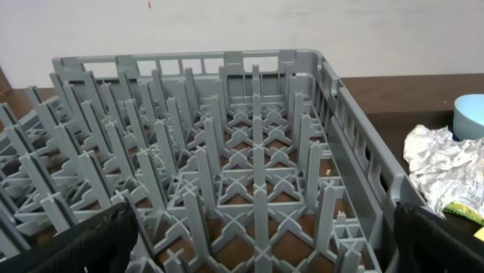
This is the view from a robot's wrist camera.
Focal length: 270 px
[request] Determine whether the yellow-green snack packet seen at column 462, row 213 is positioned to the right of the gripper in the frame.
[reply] Yes.
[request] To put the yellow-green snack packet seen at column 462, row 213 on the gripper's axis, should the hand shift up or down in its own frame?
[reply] Down.
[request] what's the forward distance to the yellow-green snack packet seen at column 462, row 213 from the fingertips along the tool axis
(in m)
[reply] 0.136 metres.
